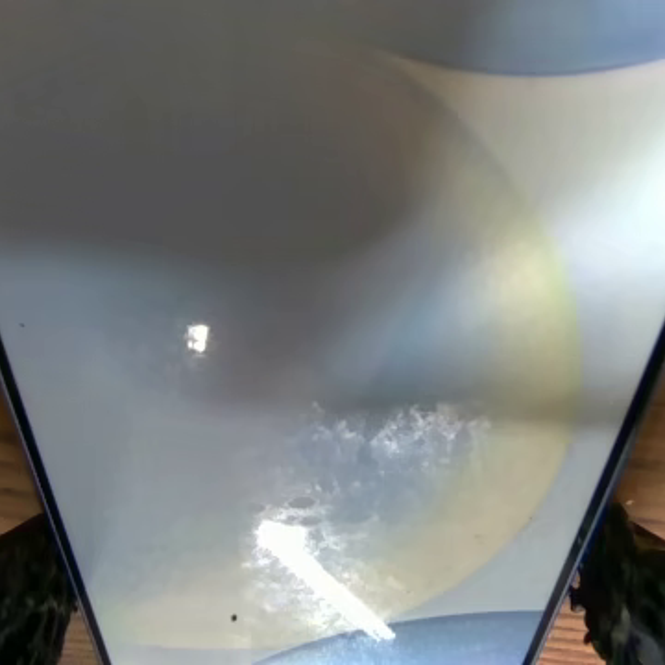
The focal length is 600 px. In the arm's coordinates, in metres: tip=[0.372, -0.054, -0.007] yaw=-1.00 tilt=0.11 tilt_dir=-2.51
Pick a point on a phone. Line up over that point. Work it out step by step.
Phone: at (333, 218)
Going straight down, the gripper lands at: (335, 545)
Gap right in the picture ≈ -0.001 m
Gap up in the picture ≈ 0.056 m
Picture right, in the arm's axes = (cos(yaw), sin(yaw)) = (cos(-1.00), sin(-1.00)) = (0.540, -0.841)
Picture up, in the arm's axes = (-sin(yaw), cos(yaw)) = (0.841, 0.540)
Move = gap right · picture right + gap up · picture up = -0.001 · (0.540, -0.841) + 0.056 · (0.841, 0.540) = (0.047, 0.031) m
Target = tip + move = (0.372, -0.054) + (0.047, 0.031) = (0.419, -0.023) m
Distance to move = √(0.047² + 0.031²) = 0.056 m
Already lined up (within 0.02 m)? 0.056 ≥ 0.02, so no
